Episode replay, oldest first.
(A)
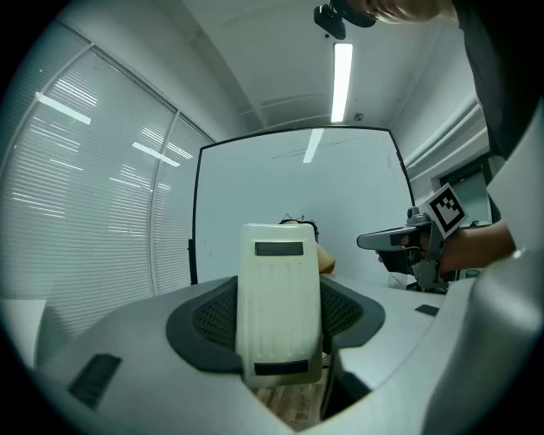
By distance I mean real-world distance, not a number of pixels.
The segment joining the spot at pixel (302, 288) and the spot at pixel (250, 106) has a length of 2614 millimeters.
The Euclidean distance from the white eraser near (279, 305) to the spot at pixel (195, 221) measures 733 millimeters.
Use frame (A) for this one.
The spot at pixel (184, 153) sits 1029 millimeters from the camera.
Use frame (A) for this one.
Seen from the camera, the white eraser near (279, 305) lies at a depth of 72 millimeters.
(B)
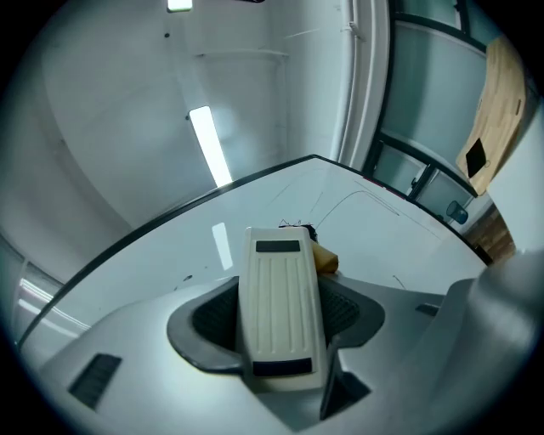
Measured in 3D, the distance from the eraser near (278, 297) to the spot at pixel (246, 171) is 2164 millimeters.
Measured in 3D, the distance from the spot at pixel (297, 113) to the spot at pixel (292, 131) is 289 millimeters.
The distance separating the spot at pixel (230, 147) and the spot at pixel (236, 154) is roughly 143 millimeters.
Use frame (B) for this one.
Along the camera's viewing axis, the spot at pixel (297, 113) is 1520 millimeters out.
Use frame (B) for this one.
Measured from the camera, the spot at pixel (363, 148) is 1350 millimeters away.
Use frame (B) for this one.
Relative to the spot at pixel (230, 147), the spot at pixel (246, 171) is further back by 411 millimeters.
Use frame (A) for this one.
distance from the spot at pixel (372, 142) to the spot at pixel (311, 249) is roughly 833 millimeters
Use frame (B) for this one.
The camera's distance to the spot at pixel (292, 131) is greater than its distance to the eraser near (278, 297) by 1682 millimeters.
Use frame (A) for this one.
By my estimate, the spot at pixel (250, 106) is 1800 millimeters from the camera.
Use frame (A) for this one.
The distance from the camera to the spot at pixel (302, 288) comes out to 74 millimeters.
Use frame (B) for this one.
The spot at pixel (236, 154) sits 1757 millimeters from the camera.
